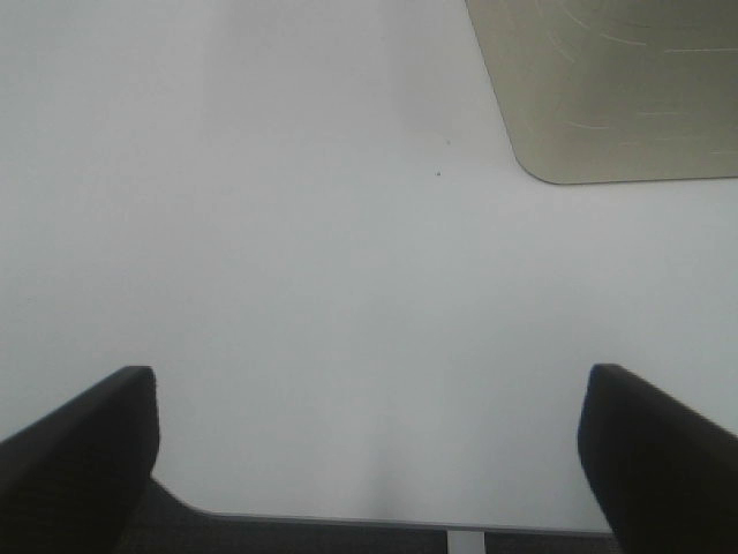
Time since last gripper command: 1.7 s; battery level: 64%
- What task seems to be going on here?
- No clear task; nothing is being gripped
- I'd like to know how much farther the bare white table located at (290, 230) is than pixel (383, 417) from where the camera is. Measure in inches.
- 2.7in
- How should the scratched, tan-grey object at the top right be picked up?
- Gently, by its edge
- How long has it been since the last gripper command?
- It has been 1.7 s since the last gripper command.
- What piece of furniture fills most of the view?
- Table
